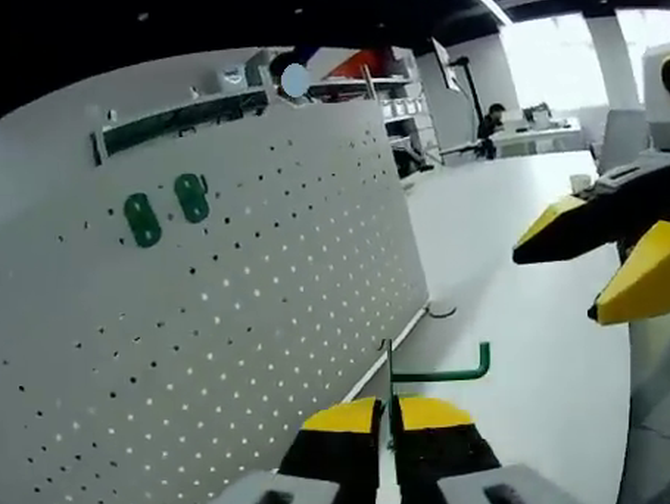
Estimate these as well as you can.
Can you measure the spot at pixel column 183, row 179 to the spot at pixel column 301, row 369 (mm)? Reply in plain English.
The direct distance between the spot at pixel column 183, row 179 and the spot at pixel column 301, row 369 works out to 238 millimetres.

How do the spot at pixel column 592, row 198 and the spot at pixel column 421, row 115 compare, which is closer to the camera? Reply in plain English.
Of the spot at pixel column 592, row 198 and the spot at pixel column 421, row 115, nearest the camera position is the spot at pixel column 592, row 198.

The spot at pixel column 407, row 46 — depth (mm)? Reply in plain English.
The estimated depth of the spot at pixel column 407, row 46 from the camera is 4295 millimetres.

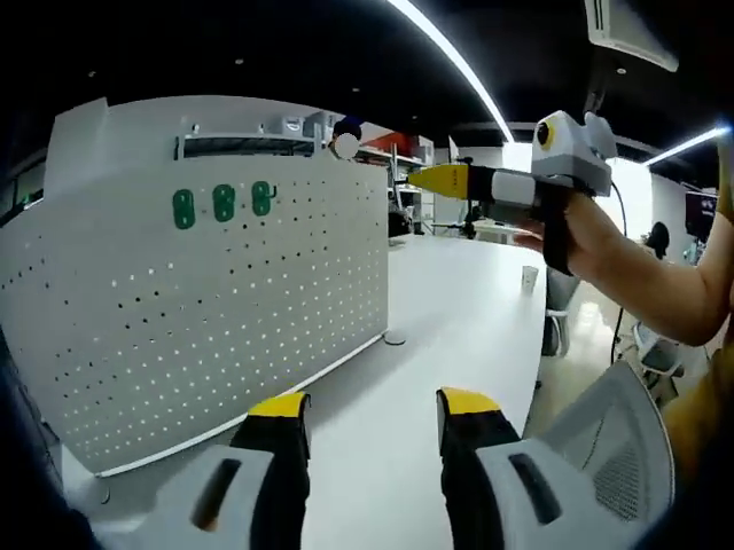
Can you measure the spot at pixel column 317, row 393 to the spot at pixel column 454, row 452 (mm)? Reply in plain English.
The direct distance between the spot at pixel column 317, row 393 and the spot at pixel column 454, row 452 works out to 361 millimetres.

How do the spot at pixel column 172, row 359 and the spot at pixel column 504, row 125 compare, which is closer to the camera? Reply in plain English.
Of the spot at pixel column 172, row 359 and the spot at pixel column 504, row 125, nearest the camera position is the spot at pixel column 172, row 359.

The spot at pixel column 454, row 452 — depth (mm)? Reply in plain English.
The estimated depth of the spot at pixel column 454, row 452 from the camera is 64 millimetres.

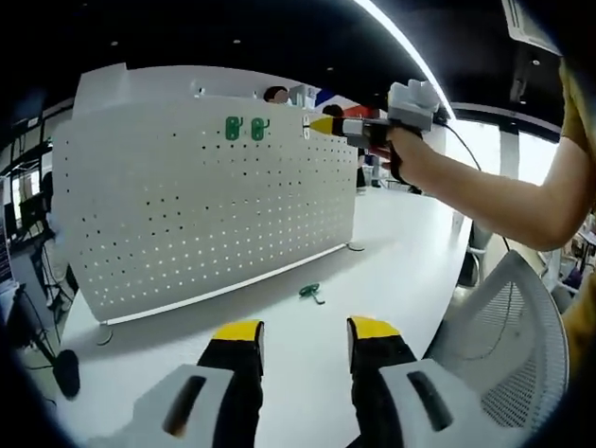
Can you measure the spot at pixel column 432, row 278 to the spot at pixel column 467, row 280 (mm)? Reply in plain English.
The direct distance between the spot at pixel column 432, row 278 and the spot at pixel column 467, row 280 works out to 745 millimetres.

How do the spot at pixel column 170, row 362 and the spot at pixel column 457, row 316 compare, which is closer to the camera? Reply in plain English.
Of the spot at pixel column 170, row 362 and the spot at pixel column 457, row 316, nearest the camera position is the spot at pixel column 170, row 362.

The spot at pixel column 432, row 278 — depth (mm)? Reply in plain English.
The estimated depth of the spot at pixel column 432, row 278 from the camera is 407 millimetres.

